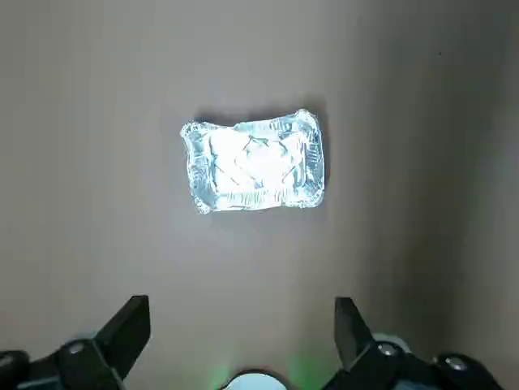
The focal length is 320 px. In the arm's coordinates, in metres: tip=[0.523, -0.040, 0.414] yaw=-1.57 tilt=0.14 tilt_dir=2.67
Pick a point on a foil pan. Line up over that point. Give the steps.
Foil pan: pixel (262, 164)
Going straight down, the gripper lands at: (274, 171)
Error right in the image ≈ -0.022 m
Error up in the image ≈ 0.012 m
Image right, in the arm's axes = (cos(yaw), sin(yaw)) = (cos(-1.57), sin(-1.57)) = (0.001, -1.000)
Image up, in the arm's axes = (-sin(yaw), cos(yaw)) = (1.000, 0.001)
Move = error right × image right + error up × image up = -0.022 × (0.001, -1.000) + 0.012 × (1.000, 0.001) = (0.012, 0.022) m
Goal = tip + move = (0.523, -0.040) + (0.012, 0.022) = (0.535, -0.018) m
Length of the move = √(0.012² + 0.022²) = 0.025 m
Already lined up (within 0.02 m)? 0.025 ≥ 0.02, so no
